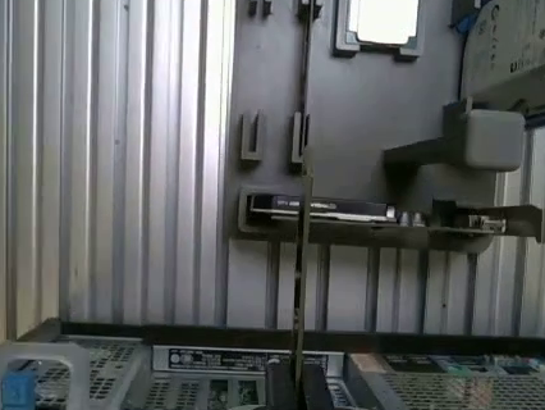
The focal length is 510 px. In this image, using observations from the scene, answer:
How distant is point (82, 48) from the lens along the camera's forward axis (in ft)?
1.220

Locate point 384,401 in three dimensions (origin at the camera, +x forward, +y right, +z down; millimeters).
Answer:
(290, 65, 115)

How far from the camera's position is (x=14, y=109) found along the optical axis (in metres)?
0.368

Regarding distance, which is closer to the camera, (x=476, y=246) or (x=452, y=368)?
(x=452, y=368)

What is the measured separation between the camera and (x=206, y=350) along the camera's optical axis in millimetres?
367

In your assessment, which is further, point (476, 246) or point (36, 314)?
point (476, 246)

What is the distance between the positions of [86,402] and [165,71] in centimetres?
24.1

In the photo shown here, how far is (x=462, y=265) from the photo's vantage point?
40.4 cm

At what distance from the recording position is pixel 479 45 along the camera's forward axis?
1.191 feet

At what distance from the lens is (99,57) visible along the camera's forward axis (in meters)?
0.373

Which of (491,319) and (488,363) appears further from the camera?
(491,319)

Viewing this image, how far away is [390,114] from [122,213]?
8.48 inches

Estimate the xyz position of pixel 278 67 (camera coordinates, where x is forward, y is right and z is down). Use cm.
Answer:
(37.9, 0.4, -10.1)

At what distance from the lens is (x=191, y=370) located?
365 mm

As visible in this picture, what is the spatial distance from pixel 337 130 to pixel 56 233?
22.4cm

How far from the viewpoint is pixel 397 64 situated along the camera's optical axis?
386 mm

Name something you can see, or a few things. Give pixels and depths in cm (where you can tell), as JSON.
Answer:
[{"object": "square processor", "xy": [384, 12], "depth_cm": 37.1}, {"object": "holder plate", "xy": [357, 112], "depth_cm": 38.4}, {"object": "ram", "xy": [300, 253]}]

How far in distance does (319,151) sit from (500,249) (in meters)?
0.167
